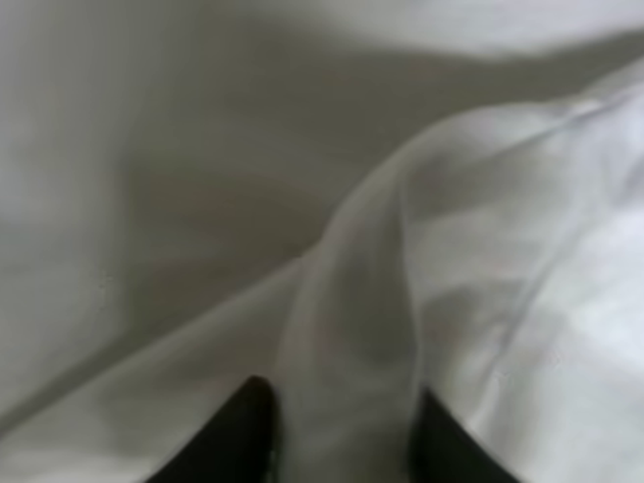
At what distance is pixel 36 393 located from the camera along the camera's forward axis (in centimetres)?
11.3

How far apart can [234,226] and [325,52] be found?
0.047m

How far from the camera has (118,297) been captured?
0.364 feet

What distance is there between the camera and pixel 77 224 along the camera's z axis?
4.31 inches

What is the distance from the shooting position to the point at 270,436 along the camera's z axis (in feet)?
0.313

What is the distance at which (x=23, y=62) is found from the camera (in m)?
0.106

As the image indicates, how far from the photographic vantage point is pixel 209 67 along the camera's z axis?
0.346 ft

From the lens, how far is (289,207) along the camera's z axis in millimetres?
108

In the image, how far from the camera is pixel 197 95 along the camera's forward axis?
0.348 feet

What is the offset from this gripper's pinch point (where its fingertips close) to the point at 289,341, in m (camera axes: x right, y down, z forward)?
(-0.008, -0.010, 0.010)

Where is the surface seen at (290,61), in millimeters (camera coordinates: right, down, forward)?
(-8, -43, 105)

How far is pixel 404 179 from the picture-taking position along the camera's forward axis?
4.09 inches

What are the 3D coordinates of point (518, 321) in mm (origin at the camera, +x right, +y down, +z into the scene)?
(47, 19, 103)

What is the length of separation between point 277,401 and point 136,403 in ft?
0.122

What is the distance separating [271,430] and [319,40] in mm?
91

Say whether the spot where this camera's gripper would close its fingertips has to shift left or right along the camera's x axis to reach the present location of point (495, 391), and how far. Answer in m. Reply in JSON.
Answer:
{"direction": "right", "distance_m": 0.042}

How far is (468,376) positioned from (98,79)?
0.376ft

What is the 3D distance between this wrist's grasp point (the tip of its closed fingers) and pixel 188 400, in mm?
35

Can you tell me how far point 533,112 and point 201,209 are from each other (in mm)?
83

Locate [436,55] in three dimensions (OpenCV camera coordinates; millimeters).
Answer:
(27, -44, 104)

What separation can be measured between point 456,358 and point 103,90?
0.107m
